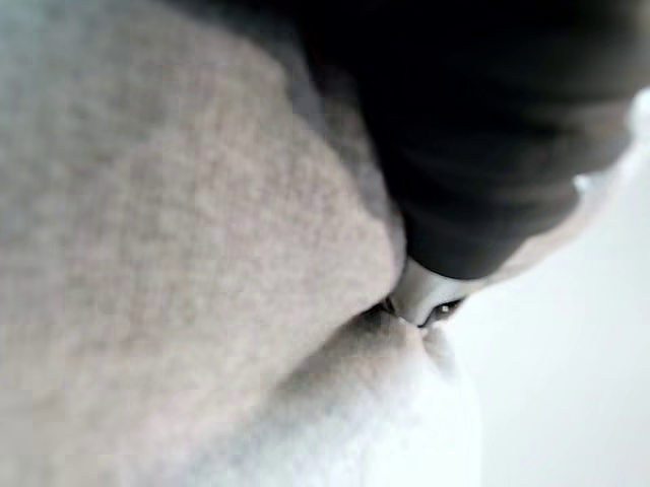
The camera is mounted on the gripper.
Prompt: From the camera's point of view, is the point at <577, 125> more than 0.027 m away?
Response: yes

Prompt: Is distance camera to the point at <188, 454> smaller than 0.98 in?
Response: no

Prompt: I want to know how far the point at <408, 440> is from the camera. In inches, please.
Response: about 3.5 in

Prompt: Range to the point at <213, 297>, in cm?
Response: about 5.5 cm

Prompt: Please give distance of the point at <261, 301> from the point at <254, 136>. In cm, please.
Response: about 3.1 cm

